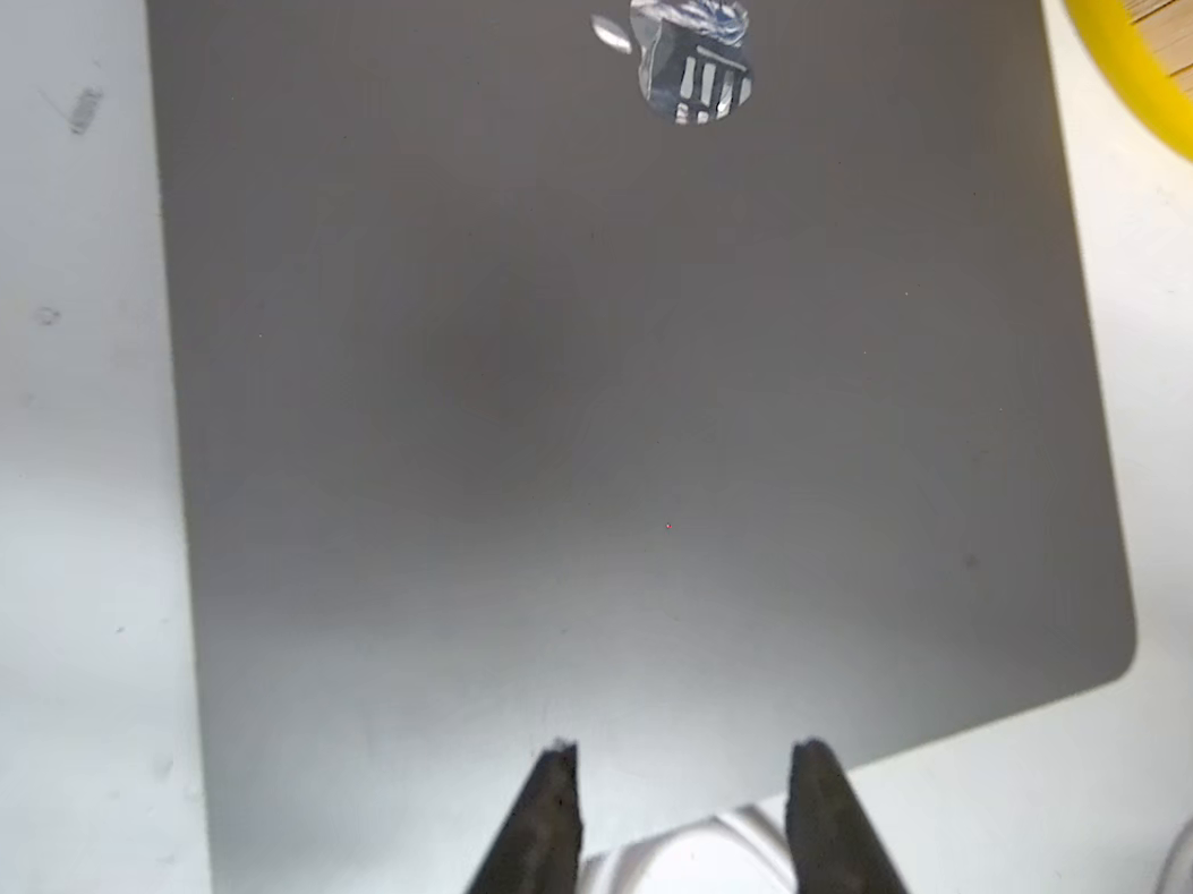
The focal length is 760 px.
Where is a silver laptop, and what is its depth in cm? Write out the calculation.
Pixel: (647, 463)
Edges: (174, 322), (1076, 255)
Size in pixels = √((1076 - 174)² + (322 - 255)²) = 904 px
Real size ≈ 20.8 cm
Depth = focal length × real size / size in pixels = 760 × 20.8 / 904 = 17.5 cm
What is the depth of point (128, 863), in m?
0.137
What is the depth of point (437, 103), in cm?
15.5
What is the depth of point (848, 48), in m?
0.187
